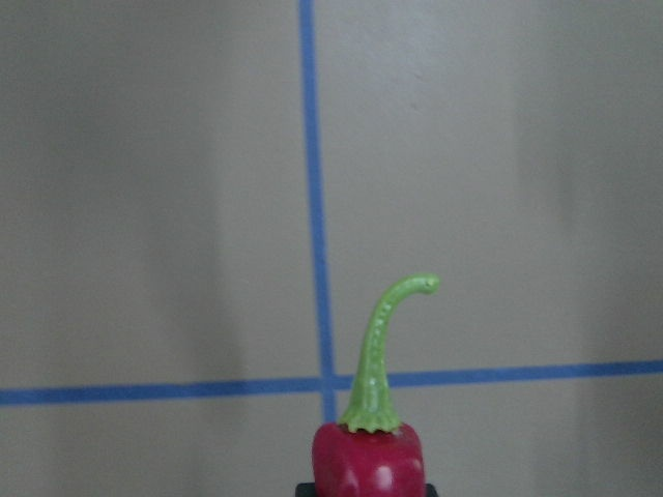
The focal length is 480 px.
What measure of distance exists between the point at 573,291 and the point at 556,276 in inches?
0.66

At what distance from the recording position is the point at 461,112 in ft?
1.118

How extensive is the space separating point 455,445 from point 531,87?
26.2 cm

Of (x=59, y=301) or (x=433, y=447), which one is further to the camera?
(x=433, y=447)

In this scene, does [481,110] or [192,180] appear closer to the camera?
[192,180]

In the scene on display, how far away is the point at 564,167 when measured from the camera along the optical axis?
35.1cm

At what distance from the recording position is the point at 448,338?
13.16 inches

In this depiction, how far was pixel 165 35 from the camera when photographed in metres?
0.312

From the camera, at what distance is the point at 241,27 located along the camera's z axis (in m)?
0.320

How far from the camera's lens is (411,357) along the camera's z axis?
1.082 ft

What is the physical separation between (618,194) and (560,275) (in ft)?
0.254

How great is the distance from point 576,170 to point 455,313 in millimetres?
140

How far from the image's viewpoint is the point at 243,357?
1.028 feet

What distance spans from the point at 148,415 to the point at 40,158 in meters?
0.175

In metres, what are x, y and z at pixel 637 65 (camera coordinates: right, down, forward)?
(0.233, -0.141, 0.363)

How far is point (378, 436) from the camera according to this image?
136mm

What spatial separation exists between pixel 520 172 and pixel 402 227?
0.318ft

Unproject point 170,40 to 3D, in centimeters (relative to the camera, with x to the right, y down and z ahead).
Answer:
(-10.5, -13.7, 31.3)

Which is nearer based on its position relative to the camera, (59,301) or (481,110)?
(59,301)

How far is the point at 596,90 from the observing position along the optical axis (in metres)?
0.357

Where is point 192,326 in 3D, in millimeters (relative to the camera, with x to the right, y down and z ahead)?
(-90, 49, 309)
